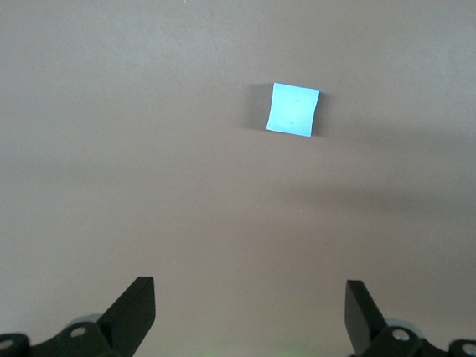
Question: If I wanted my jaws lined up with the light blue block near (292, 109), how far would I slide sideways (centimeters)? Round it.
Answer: Best guess: 4 cm right.

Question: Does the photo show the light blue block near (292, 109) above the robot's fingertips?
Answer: Yes.

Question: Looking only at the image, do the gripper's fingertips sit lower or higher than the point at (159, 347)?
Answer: The gripper's fingertips are higher in the image.

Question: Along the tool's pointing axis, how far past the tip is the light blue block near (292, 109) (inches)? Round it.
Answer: Something like 11 in.

